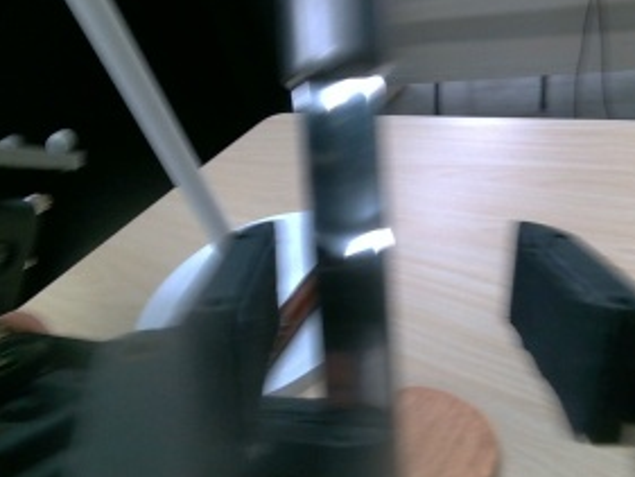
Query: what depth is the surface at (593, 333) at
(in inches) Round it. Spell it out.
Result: Three inches.
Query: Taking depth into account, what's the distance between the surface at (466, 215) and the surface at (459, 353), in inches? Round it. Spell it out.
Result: Five inches.
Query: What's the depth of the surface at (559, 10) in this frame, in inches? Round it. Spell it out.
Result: Fifty inches.
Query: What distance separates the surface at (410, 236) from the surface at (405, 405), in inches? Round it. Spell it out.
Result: Six inches.
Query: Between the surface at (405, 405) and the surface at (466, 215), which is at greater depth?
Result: The surface at (466, 215).
